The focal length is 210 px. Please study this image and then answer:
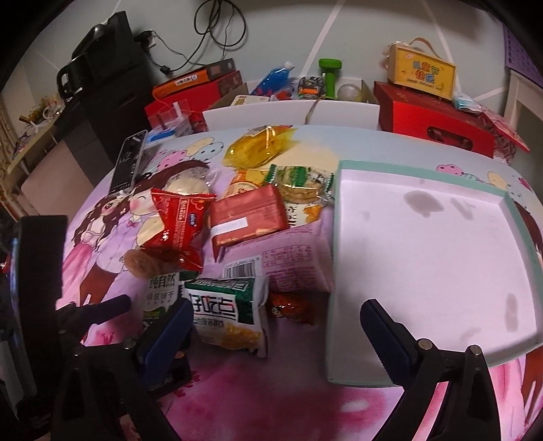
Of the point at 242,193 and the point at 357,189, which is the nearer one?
the point at 242,193

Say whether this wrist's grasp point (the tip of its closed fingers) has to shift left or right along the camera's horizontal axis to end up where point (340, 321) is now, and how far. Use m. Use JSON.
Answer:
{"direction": "right", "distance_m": 0.051}

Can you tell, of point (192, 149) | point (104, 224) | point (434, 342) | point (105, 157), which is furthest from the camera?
point (105, 157)

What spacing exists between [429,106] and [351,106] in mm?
228

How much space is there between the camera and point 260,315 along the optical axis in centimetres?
12.8

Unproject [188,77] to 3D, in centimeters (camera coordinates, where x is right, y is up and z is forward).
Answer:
(-26.0, 48.6, 44.7)

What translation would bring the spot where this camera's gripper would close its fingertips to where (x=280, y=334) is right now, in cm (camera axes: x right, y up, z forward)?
(0.3, -3.9, 2.5)

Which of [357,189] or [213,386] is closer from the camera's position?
[213,386]

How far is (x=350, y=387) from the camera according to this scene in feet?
0.391

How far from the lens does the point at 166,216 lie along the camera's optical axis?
181 millimetres

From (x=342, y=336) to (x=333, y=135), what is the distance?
317 millimetres

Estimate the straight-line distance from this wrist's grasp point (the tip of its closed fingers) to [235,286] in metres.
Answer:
0.029

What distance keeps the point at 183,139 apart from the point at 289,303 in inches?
17.59

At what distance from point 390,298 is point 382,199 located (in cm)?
12.1

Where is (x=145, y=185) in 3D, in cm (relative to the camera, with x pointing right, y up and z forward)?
(-24.0, 10.1, 32.3)

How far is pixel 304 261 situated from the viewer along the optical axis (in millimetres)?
143

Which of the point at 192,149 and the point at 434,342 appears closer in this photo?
the point at 434,342

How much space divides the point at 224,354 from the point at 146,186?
0.320 m

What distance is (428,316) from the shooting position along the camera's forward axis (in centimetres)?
13.5

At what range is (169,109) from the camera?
520 millimetres

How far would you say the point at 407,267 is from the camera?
0.546 ft

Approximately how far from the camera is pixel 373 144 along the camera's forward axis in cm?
29.7

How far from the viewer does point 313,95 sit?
0.496m

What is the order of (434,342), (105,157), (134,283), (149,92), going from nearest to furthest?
(434,342) < (134,283) < (105,157) < (149,92)

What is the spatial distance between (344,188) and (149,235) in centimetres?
25.4

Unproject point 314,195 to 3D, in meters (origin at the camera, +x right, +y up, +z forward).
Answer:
(0.041, 0.045, 0.209)

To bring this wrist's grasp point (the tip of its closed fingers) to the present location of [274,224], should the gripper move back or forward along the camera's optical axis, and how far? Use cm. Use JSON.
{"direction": "forward", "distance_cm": 4.4}
